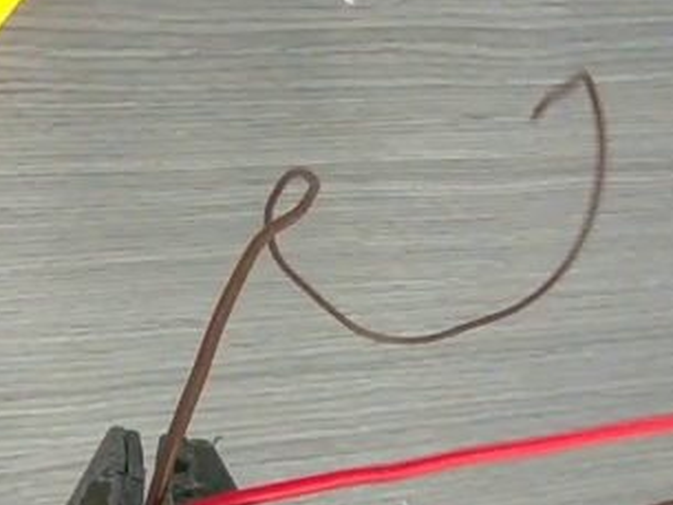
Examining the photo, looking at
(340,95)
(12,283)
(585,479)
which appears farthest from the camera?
(585,479)

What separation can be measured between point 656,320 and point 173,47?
21.4 centimetres

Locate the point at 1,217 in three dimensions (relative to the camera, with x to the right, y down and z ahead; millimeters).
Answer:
(-107, -12, 293)

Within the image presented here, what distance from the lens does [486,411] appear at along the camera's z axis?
0.364 metres

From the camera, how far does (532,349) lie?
1.215 ft

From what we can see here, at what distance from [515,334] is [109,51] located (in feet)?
0.587

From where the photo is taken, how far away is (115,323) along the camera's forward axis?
308 millimetres

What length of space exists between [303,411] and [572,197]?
0.130 meters

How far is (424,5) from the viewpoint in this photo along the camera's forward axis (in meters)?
0.349

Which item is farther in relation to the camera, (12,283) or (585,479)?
(585,479)

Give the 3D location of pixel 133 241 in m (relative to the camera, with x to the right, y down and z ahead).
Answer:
(-0.067, -0.004, 0.310)

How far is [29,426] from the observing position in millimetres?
297

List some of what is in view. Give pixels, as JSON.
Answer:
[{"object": "red wire", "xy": [654, 431]}, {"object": "brown wire", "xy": [208, 345]}]

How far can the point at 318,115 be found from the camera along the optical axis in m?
0.335

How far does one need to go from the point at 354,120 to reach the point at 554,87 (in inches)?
3.16

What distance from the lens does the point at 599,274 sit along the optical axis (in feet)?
1.250

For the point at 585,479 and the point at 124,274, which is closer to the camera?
the point at 124,274

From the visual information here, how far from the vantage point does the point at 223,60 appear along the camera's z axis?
0.321 m
